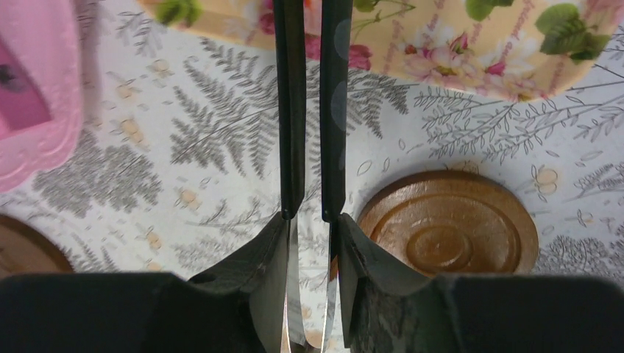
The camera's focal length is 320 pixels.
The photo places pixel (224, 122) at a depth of 195 millimetres.
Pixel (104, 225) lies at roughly 263 millimetres from the camera.
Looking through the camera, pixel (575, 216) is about 182 millimetres away.
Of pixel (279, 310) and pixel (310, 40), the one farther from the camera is pixel (310, 40).
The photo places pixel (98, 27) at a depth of 180 millimetres.
